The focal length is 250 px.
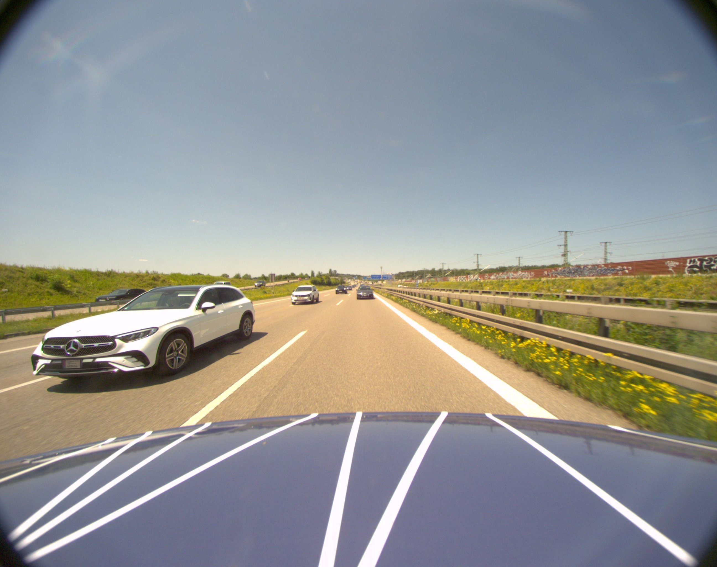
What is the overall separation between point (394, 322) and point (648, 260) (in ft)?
141

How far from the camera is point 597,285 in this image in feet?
119

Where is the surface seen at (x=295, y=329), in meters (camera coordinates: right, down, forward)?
(-2.50, 1.66, 9.70)

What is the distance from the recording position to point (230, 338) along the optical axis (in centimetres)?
657

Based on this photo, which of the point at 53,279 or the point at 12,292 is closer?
the point at 12,292

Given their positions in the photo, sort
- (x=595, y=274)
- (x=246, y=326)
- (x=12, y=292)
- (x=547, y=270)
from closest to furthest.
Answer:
(x=246, y=326) → (x=12, y=292) → (x=595, y=274) → (x=547, y=270)

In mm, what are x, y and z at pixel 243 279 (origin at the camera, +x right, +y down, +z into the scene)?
(-35481, -1958, 76826)

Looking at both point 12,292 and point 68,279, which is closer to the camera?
point 12,292

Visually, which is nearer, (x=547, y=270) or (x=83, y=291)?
(x=83, y=291)

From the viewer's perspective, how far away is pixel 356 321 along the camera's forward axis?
1134cm

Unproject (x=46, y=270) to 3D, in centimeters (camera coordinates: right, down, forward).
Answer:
(-3457, -174, 2777)

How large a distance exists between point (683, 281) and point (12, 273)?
67.3 metres

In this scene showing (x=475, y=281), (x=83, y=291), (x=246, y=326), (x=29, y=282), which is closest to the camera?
(x=246, y=326)

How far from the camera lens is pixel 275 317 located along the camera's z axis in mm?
13830

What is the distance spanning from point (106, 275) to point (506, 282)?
75.8 m

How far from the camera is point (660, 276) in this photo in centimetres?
2988

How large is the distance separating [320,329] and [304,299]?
38.4 ft

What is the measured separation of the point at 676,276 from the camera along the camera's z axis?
2901 centimetres

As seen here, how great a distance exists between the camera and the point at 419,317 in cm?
1198

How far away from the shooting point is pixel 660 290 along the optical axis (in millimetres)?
28078

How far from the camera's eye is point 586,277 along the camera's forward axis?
138 feet

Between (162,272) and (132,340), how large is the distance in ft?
171

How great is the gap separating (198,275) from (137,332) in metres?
61.0
